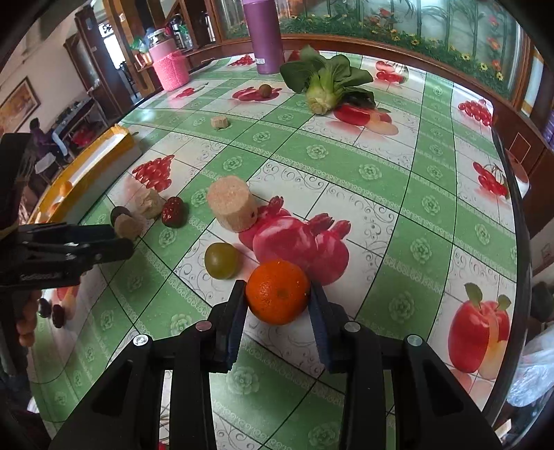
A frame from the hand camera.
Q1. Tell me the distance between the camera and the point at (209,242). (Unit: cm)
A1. around 16.7cm

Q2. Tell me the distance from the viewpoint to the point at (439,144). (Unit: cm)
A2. around 19.7cm

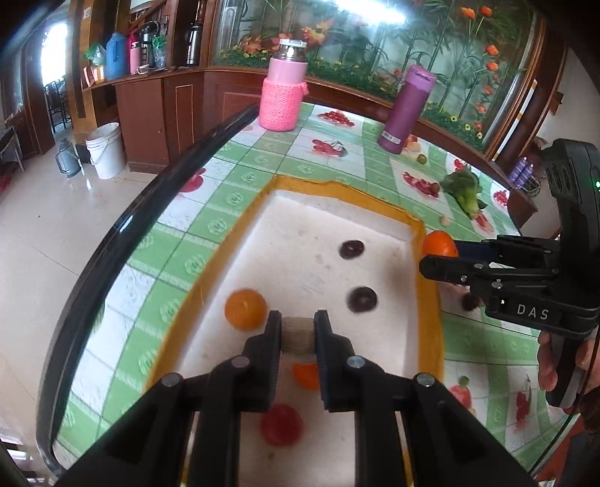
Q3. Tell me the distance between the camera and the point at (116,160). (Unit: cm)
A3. around 119.1cm

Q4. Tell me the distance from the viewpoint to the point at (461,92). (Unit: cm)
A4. around 81.3cm

